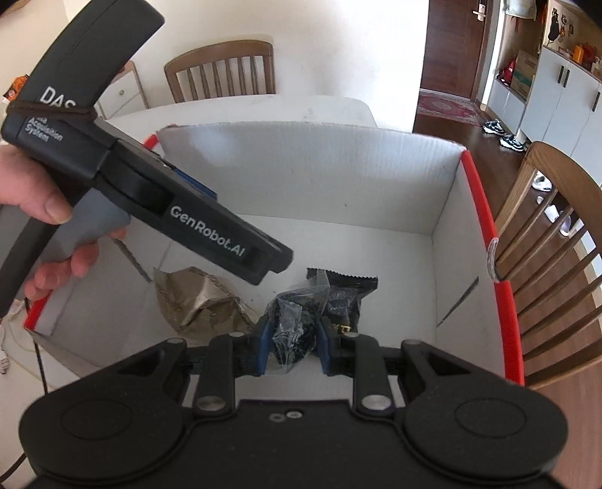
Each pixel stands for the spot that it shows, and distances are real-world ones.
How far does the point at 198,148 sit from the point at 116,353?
0.670 ft

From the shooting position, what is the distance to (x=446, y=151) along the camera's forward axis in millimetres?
185

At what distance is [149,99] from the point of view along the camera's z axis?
43.71 inches

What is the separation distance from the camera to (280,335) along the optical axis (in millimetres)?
134

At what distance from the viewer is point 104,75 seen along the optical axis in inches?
2.70

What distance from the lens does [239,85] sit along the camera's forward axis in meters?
1.025

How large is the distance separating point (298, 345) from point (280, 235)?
0.159 meters

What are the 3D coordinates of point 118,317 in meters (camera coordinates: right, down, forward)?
(-0.157, 0.054, 0.207)

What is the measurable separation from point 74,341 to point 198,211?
0.164m

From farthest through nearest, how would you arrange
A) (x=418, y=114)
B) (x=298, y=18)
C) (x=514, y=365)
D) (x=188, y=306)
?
(x=418, y=114)
(x=298, y=18)
(x=188, y=306)
(x=514, y=365)

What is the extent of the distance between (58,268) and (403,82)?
4.169ft

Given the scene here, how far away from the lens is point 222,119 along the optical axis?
44.9 cm

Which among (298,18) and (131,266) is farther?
(298,18)

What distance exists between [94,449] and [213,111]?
1.829 feet

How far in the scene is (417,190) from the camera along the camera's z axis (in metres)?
0.224

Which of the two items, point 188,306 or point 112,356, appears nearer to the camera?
point 188,306

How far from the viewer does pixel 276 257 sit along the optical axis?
11.9 cm

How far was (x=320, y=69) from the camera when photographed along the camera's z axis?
3.193ft

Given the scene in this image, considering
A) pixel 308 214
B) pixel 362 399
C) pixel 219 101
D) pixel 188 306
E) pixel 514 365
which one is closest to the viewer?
pixel 362 399

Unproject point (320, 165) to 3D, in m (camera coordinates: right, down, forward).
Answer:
(0.021, -0.078, 0.230)

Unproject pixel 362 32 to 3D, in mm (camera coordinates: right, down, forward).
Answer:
(262, -872, 810)

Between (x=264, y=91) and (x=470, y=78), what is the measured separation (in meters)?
2.447

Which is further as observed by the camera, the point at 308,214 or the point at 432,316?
the point at 308,214
